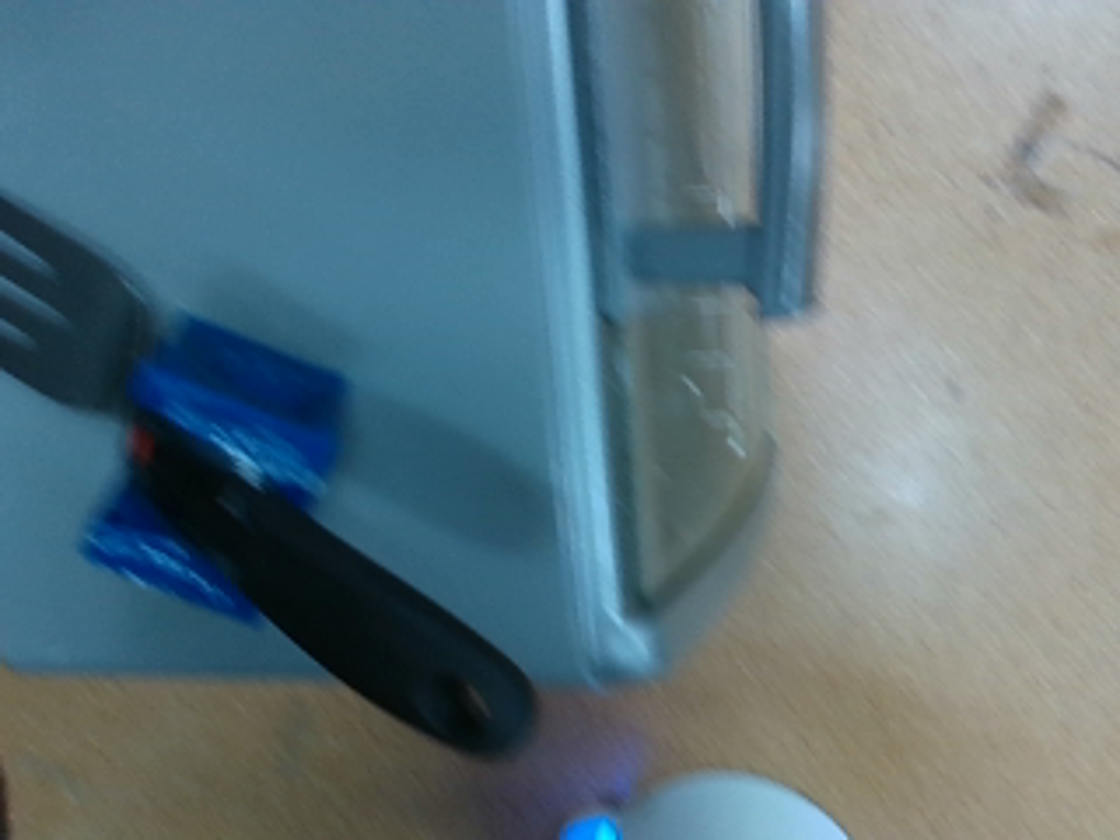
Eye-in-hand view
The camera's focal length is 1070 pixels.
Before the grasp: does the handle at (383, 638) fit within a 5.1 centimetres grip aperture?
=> yes
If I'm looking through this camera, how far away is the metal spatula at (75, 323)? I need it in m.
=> 0.272
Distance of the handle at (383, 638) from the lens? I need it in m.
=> 0.211
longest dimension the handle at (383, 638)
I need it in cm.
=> 10.5
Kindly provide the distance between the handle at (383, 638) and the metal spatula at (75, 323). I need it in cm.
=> 12.7
